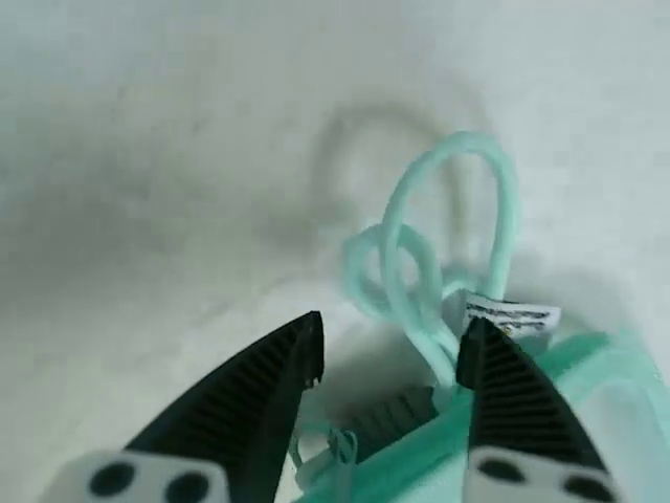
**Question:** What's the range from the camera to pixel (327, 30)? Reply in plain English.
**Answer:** It's roughly 0.133 meters from the lens.

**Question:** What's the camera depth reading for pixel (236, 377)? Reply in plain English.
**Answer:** About 0.098 meters.

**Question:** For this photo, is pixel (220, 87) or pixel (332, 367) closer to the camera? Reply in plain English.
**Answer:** The nearer one is pixel (220, 87).

